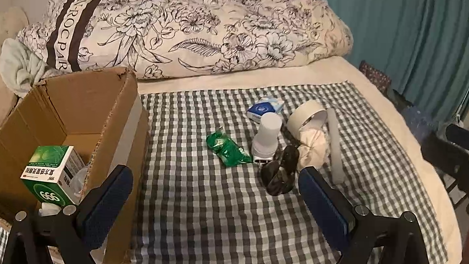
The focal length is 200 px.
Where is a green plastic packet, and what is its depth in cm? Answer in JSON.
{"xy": [232, 155], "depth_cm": 32.1}
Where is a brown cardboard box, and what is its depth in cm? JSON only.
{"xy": [94, 112], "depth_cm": 33.9}
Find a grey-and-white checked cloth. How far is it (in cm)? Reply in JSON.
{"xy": [216, 243], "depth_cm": 22.6}
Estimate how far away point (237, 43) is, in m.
0.524
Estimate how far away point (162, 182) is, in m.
0.303
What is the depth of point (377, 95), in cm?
46.4
